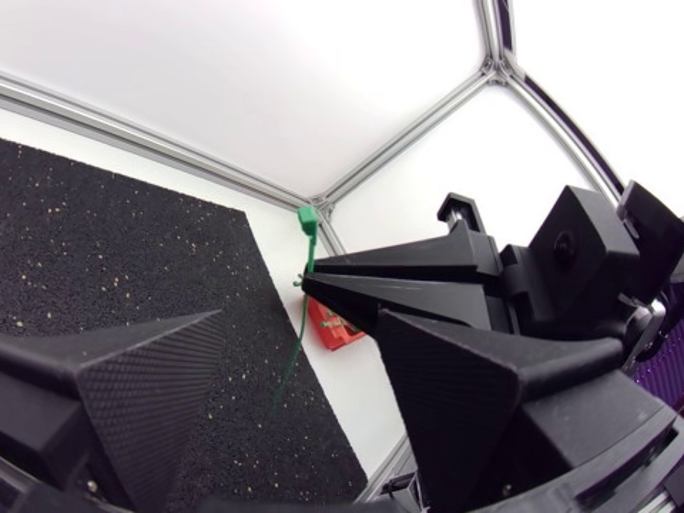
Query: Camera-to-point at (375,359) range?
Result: 80.0 cm
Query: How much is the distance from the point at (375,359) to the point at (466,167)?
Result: 57.1 cm
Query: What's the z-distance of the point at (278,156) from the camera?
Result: 74.4 cm
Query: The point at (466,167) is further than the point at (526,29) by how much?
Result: 29.9 cm
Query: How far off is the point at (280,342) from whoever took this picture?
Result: 51.2 cm
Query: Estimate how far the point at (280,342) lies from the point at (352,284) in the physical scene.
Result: 41.7 cm
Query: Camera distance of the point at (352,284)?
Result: 13.0 cm
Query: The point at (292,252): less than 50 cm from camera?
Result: Nope
